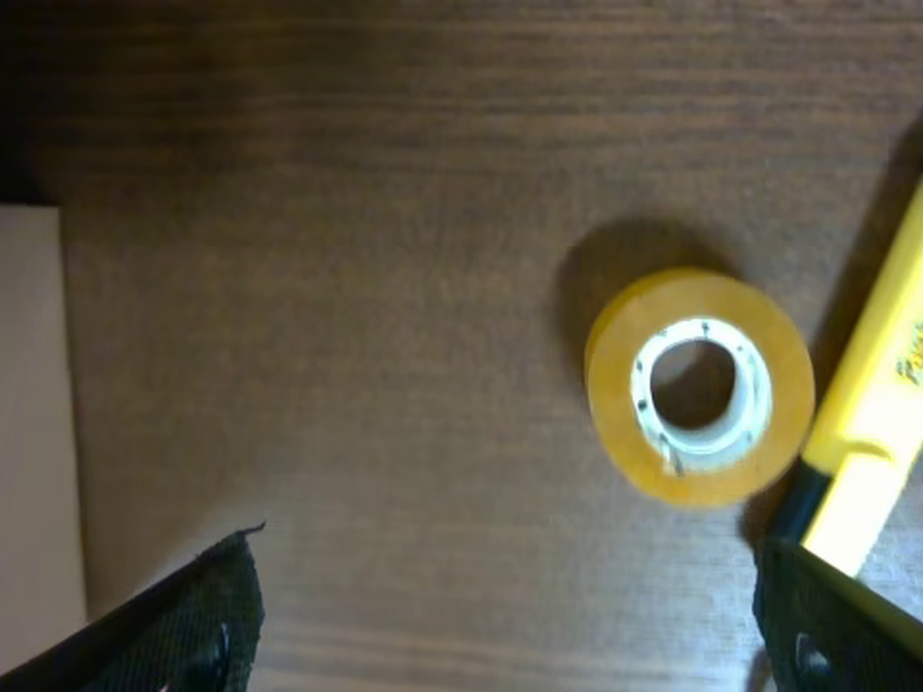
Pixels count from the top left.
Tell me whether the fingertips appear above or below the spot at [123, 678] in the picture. above
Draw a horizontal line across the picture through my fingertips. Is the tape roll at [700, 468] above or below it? above
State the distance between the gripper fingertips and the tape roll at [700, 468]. 0.07 meters
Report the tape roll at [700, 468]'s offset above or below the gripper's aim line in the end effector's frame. down: 0.02 meters
